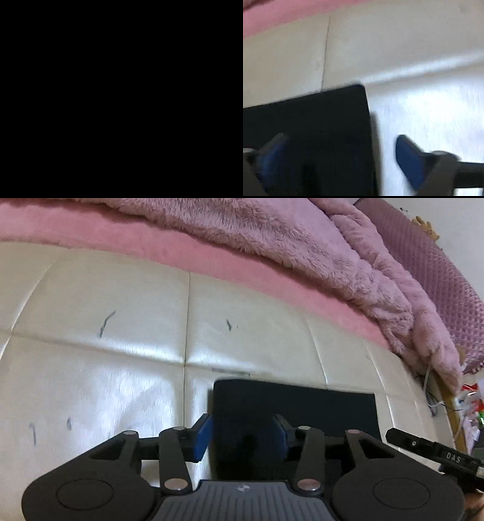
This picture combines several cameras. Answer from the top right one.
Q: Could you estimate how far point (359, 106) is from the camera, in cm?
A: 20.7 cm.
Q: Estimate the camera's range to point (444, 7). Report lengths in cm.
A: Point (444, 7) sits about 29.1 cm away.
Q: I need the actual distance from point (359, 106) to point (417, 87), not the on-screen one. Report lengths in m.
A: Approximately 0.066 m.
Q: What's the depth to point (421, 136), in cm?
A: 21.3 cm, roughly.
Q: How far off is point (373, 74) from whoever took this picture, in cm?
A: Its depth is about 26.6 cm.
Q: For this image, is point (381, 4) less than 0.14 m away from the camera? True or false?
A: False.
